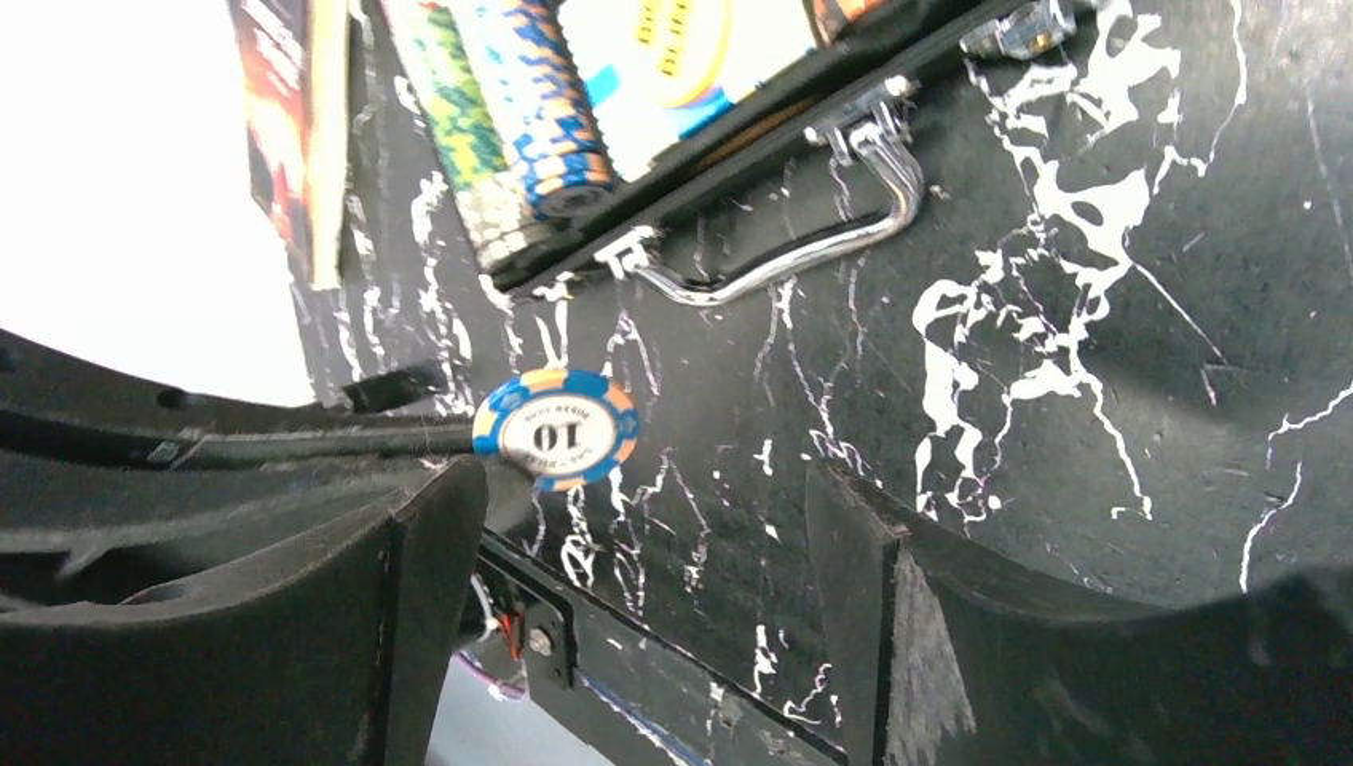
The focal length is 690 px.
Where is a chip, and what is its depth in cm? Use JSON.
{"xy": [556, 422], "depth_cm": 16.5}
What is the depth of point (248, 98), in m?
0.521
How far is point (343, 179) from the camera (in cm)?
47.0
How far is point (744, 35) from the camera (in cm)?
20.5
